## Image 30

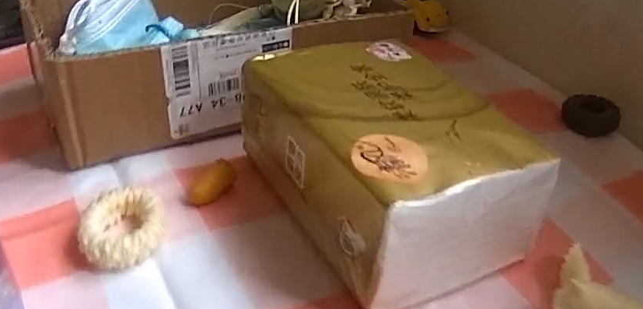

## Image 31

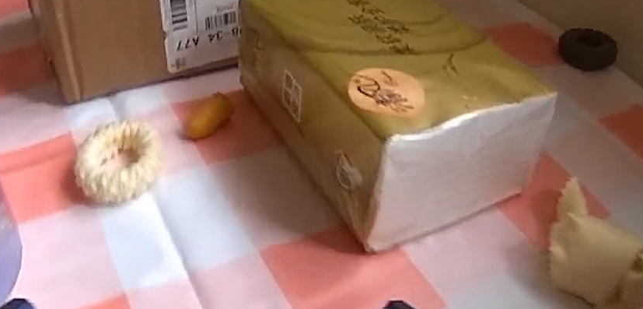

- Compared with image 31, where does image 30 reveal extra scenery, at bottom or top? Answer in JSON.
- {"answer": "top"}
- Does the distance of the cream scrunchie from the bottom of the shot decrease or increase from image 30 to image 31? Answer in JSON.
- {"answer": "increase"}
